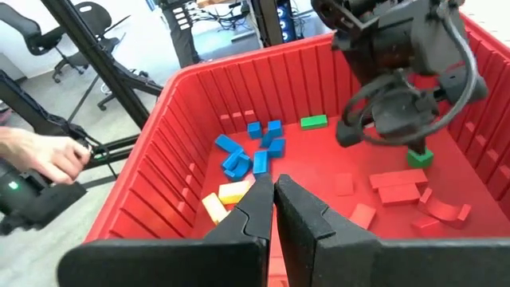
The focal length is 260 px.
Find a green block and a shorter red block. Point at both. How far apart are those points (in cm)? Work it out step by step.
Green block: pixel (315, 122), depth ≈ 52.7 cm
Shorter red block: pixel (399, 194), depth ≈ 38.7 cm
Offset across the image ≈ 15.2 cm
Depth offset = 52.7 - 38.7 = 14.0 cm
Total distance = √(offset across the image² + depth offset²) = √(15.2² + 14.0²) = 20.7 cm
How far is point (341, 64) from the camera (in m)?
0.467
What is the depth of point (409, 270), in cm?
3.5
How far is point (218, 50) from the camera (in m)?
2.931
